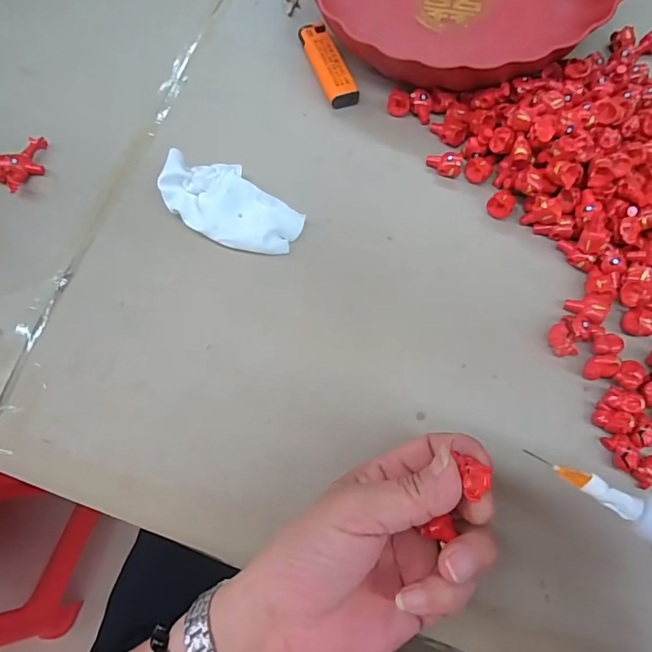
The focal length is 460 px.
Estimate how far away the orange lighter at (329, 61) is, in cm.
36.8
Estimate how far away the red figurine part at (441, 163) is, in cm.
33.3
